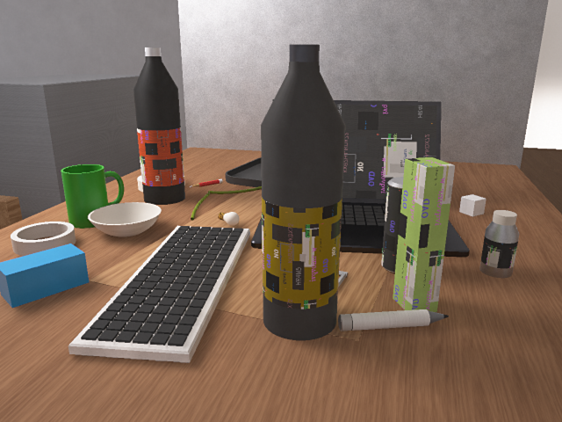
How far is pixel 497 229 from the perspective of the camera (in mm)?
657

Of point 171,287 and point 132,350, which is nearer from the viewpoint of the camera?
point 132,350

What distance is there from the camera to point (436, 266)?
559 millimetres

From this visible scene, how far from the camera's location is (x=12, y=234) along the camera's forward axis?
76.3 centimetres

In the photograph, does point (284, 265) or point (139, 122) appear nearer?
point (284, 265)

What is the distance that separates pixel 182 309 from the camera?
1.821 feet

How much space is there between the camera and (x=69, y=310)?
58.5 centimetres

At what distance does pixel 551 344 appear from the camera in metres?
0.519

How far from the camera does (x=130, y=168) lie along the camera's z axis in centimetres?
264.0

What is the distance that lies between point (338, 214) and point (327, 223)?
20mm

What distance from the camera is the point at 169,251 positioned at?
71.3 cm

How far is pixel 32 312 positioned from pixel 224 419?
0.312 m

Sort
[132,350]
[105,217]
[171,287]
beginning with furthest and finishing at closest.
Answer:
[105,217], [171,287], [132,350]

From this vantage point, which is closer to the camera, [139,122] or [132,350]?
[132,350]

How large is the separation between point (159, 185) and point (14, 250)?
304 mm

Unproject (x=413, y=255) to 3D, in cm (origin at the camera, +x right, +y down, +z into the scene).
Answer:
(15.6, 5.3, 55.5)

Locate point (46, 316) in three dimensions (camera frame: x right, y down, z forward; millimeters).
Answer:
(-283, 128, 571)

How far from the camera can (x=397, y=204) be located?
2.118 ft

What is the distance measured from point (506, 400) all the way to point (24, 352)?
48.8 cm

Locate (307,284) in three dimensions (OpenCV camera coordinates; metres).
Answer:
(0.029, 0.078, 0.502)

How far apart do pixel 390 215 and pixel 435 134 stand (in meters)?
0.376

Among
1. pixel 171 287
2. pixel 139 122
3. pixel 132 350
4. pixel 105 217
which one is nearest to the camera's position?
pixel 132 350

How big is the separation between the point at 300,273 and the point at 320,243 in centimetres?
3.8
